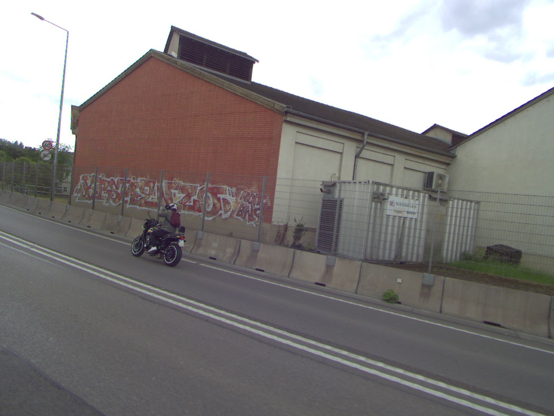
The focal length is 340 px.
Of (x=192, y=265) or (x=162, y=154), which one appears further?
(x=162, y=154)

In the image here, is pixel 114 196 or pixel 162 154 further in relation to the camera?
pixel 114 196

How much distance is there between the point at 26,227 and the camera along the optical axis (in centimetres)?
1283

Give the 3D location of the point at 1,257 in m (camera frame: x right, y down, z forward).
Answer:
(-5.91, 1.01, 7.04)

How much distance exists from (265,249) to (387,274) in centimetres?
370

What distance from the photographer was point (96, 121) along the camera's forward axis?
19.6 metres

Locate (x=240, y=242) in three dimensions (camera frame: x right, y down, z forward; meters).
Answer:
(-1.21, 1.10, 11.30)

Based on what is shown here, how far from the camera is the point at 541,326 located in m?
7.45

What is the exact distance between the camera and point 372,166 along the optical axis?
1578 centimetres

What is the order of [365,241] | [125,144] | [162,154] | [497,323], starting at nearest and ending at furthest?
1. [497,323]
2. [365,241]
3. [162,154]
4. [125,144]

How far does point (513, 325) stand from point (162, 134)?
15349 millimetres

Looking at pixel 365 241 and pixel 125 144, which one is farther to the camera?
pixel 125 144

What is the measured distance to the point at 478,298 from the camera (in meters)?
8.06

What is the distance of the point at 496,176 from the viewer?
16.3m

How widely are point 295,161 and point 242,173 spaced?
2.30 metres

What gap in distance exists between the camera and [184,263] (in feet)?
29.1

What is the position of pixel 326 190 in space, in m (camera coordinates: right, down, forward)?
(1.75, -0.60, 12.27)

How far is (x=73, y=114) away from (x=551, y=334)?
23.8 meters

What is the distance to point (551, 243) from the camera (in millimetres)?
14229

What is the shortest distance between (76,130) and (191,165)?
9935mm

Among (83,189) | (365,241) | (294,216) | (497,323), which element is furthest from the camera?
(83,189)

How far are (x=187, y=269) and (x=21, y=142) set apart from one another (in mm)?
61789

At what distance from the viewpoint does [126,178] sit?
14948 millimetres
